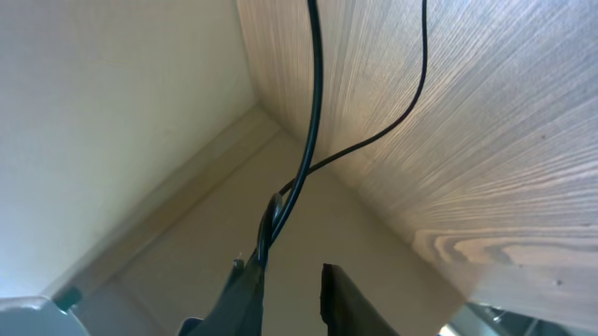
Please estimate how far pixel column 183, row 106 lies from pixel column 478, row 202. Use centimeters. 59.0 centimeters
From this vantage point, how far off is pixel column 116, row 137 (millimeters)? 584 millimeters
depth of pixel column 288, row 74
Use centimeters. 60.2 centimeters
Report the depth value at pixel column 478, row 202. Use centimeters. 43.4 centimeters
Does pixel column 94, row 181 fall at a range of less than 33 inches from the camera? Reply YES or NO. YES
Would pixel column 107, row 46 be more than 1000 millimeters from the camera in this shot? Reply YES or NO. NO
